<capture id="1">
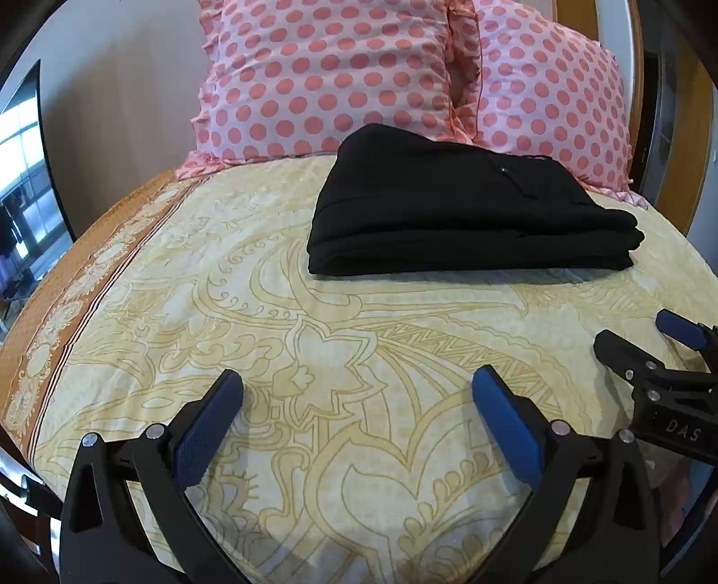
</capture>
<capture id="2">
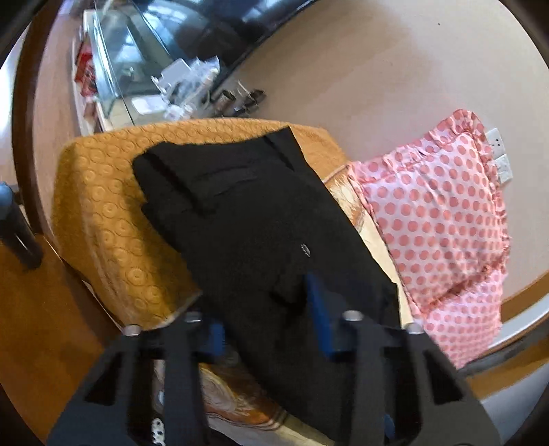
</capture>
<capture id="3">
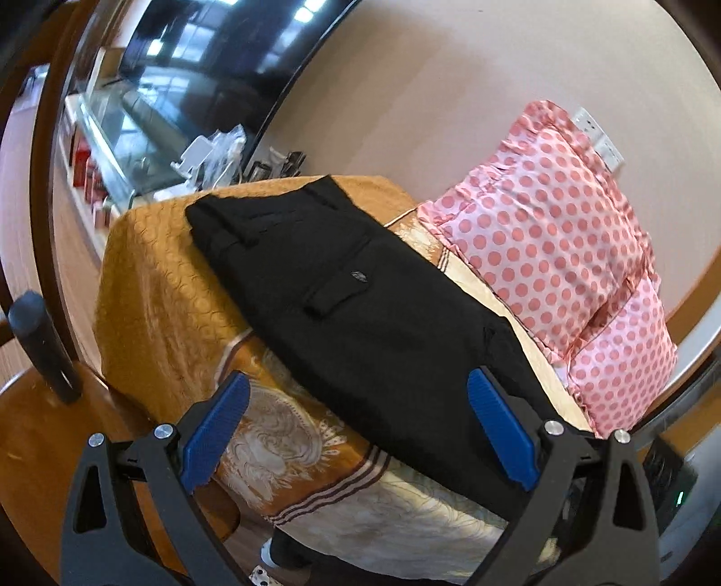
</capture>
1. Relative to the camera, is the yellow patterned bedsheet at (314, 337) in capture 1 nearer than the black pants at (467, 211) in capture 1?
yes
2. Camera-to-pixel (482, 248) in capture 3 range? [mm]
I'd say 512 mm.
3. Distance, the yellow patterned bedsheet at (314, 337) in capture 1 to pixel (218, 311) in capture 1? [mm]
That's roughly 63 mm.
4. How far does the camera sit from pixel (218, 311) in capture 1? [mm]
Roughly 148 mm.
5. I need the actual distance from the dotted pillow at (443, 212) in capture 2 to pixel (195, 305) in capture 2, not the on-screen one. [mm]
That's roughly 566 mm.
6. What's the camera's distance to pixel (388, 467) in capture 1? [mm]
It's 89 mm away.
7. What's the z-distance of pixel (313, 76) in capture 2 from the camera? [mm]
Looks like 528 mm.
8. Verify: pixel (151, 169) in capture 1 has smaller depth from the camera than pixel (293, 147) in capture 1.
no
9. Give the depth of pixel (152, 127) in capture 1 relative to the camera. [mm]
Roughly 424 mm.
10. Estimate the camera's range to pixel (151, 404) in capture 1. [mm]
Looks like 100 mm.
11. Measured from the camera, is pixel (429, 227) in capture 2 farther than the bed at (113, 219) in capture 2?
yes
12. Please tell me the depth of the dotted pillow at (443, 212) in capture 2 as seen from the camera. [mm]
Approximately 410 mm.
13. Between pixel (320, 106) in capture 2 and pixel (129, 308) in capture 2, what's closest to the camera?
It looks like pixel (129, 308) in capture 2 is nearer.
